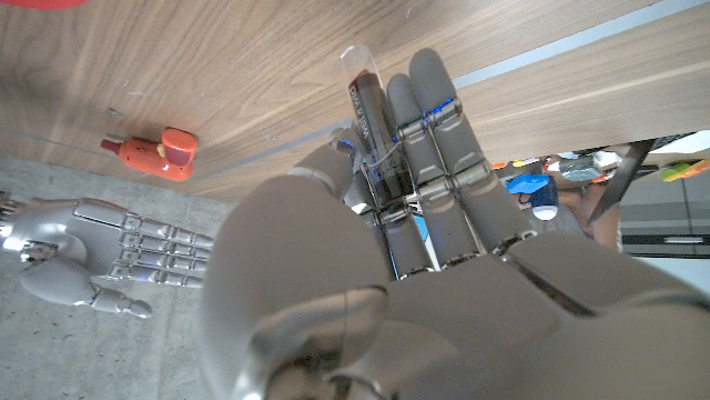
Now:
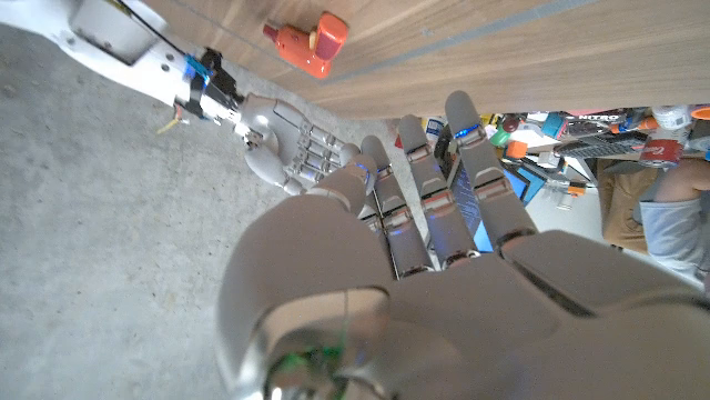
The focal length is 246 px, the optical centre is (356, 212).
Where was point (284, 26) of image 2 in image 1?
[128, 138]
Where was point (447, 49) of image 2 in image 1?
[294, 148]
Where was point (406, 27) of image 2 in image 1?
[251, 135]
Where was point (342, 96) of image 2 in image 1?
[222, 186]
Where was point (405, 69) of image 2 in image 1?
[268, 163]
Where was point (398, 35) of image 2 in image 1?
[248, 140]
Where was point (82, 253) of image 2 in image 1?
out of view
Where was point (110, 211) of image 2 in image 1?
out of view
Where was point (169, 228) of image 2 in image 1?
out of view
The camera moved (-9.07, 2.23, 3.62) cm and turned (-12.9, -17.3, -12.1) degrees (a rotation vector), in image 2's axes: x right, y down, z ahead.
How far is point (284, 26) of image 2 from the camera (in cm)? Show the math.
Match in image 1: (128, 138)
Lens distortion: small, but non-square pixels can throw off triangulation
Depth ≈ 46.5 cm
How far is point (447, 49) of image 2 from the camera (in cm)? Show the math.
Match in image 1: (294, 148)
Lens distortion: small, but non-square pixels can throw off triangulation
Depth ≈ 39.8 cm
